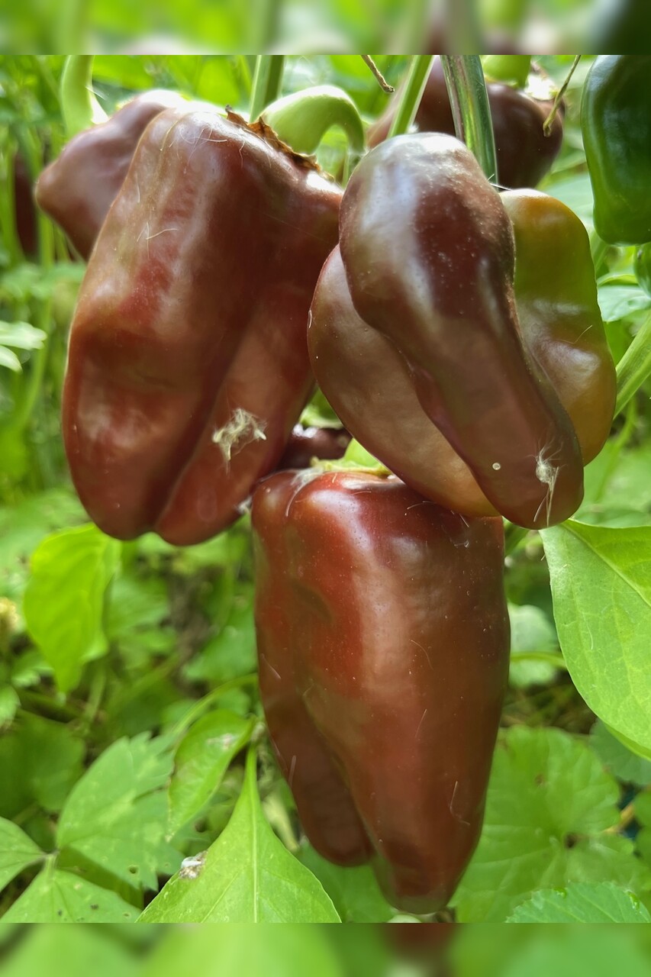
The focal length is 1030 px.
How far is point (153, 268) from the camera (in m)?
0.251
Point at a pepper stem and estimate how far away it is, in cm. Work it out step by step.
Location: (471, 108)
Opposite edges: (456, 55), (491, 182)
Size in the image = sqrt((491 - 456)^2 + (182 - 55)^2) = 132 px
Actual size: about 2.8 cm
Depth = focal length * actual size / size in the image = 1030 * 2.8 / 132 = 21.8 cm
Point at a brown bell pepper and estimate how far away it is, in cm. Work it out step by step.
Location: (380, 672)
Opposite edges: (349, 472), (420, 910)
Size in the image = sqrt((420 - 349)^2 + (910 - 472)^2) = 444 px
Actual size: about 10.7 cm
Depth = focal length * actual size / size in the image = 1030 * 10.7 / 444 = 24.8 cm
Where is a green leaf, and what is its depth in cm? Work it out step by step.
Location: (243, 876)
Opposite edges: (148, 906), (306, 868)
Size in the image = sqrt((306 - 148)^2 + (906 - 868)^2) = 163 px
Actual size: about 4.2 cm
Depth = focal length * actual size / size in the image = 1030 * 4.2 / 163 = 26.5 cm
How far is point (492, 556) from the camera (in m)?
0.250
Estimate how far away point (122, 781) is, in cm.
29.9
